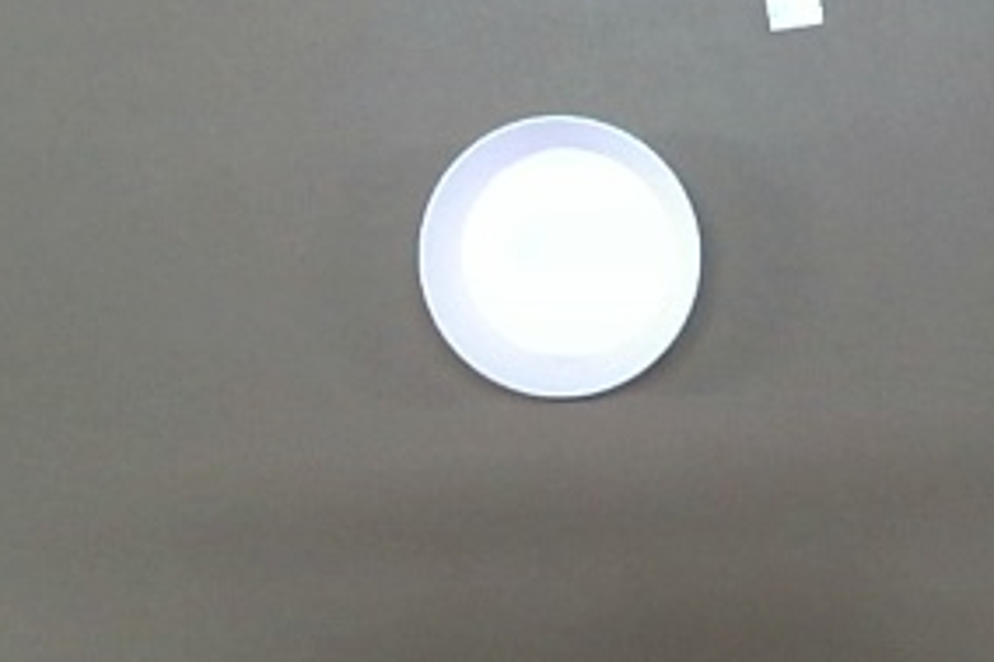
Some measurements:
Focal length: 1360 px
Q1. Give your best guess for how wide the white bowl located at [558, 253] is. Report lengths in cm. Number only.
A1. 12.1

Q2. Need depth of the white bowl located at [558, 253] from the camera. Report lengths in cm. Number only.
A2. 61.4

